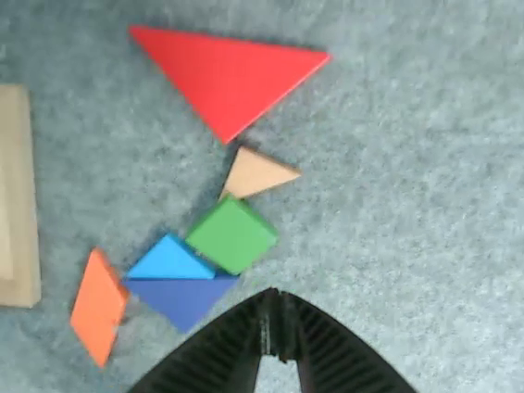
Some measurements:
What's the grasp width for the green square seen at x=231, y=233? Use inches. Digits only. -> 1.4
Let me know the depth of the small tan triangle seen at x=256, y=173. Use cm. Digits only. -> 21.4
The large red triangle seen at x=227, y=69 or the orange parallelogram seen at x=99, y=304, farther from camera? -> orange parallelogram
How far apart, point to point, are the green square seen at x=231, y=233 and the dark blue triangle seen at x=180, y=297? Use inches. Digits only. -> 2.0
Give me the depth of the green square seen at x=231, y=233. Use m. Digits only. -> 0.219
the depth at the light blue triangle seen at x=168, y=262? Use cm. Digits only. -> 22.7
